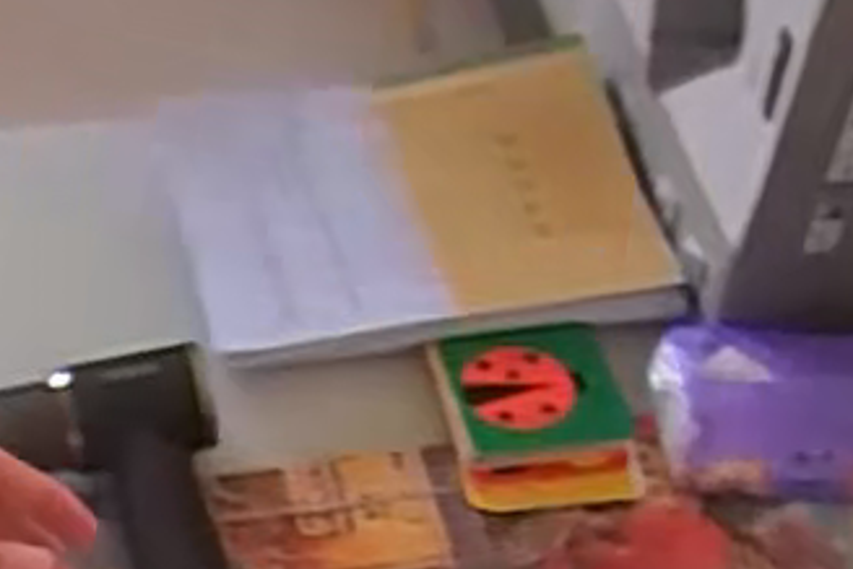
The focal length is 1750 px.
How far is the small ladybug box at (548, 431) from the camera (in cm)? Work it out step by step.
Edges: (444, 417), (636, 417)
True span ~ 11.2 cm
Apparent span = 636 - 444 = 192 px
Distance = focal length * true span / apparent span = 1750 * 11.2 / 192 = 102.1 cm
